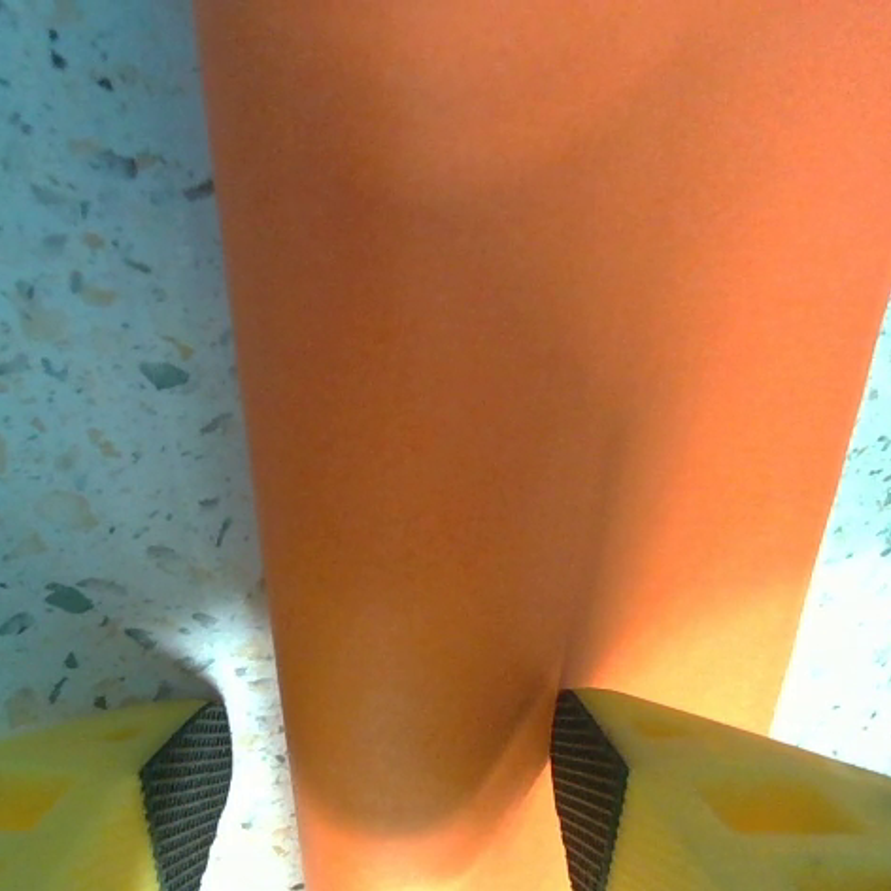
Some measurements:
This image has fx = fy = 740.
Before approaching the paper at (525, 378), the arm must first move 0.6 inches right and 1.7 inches up.
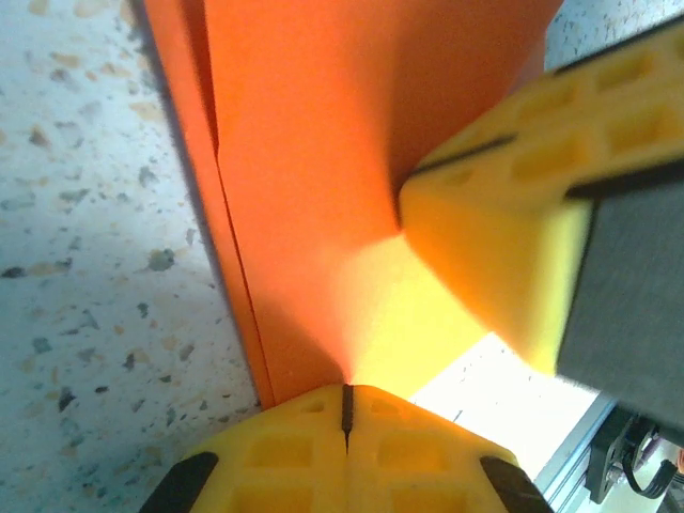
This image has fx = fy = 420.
Before approaching the paper at (310, 139), the arm must first move 0.3 inches left and 2.3 inches up.
